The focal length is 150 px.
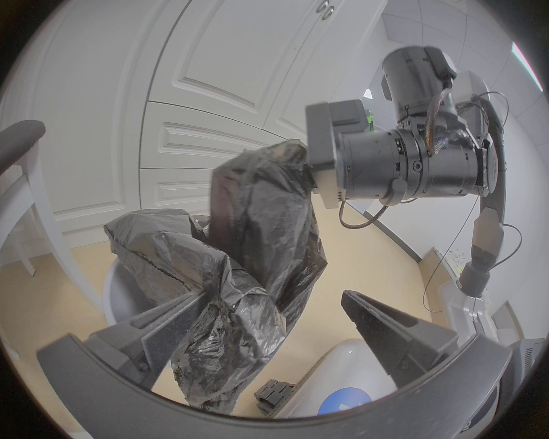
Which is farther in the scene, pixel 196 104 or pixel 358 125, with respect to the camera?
pixel 196 104

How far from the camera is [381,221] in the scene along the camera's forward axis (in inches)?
75.54

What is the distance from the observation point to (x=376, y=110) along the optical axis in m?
3.483

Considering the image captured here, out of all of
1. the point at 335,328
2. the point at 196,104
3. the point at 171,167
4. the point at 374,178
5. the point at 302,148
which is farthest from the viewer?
the point at 335,328

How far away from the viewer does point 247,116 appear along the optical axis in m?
0.444

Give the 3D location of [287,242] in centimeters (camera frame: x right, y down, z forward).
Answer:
(1.0, 1.8, 11.1)

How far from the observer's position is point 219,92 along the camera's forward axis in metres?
0.328

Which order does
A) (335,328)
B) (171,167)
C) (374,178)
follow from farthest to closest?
(335,328) > (171,167) > (374,178)

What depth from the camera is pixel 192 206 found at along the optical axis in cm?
53.8

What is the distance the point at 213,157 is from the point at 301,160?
0.456 metres

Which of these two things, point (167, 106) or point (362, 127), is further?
point (167, 106)

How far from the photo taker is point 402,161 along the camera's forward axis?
81 mm

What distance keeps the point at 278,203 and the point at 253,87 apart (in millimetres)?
500

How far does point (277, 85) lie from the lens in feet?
1.378

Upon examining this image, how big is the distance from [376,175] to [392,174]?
0.49 inches

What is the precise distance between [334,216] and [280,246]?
4.851 feet

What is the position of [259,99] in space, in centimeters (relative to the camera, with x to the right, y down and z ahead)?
(-5.0, -41.5, 42.5)

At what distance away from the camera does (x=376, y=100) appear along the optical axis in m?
3.081

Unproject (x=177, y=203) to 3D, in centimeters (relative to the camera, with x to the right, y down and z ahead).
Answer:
(-35.2, -5.9, 47.6)

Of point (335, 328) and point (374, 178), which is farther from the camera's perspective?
point (335, 328)

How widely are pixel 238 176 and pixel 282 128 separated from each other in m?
0.592

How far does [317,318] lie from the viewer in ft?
1.572

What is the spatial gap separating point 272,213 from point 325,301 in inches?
24.05
